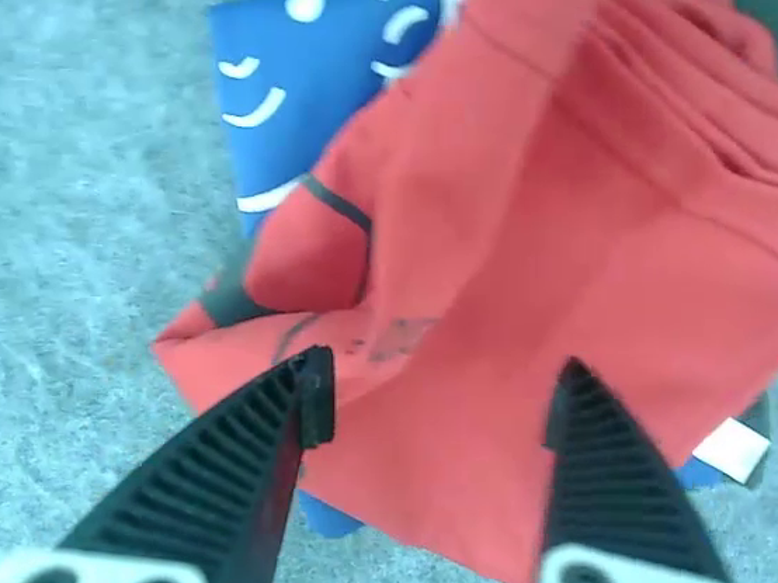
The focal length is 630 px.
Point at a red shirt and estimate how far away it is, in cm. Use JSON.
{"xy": [549, 252], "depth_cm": 17.5}
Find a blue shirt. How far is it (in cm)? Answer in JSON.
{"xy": [325, 52], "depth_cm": 17.2}
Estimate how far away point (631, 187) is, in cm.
16.8
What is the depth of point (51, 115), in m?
0.203
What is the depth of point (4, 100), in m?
0.201
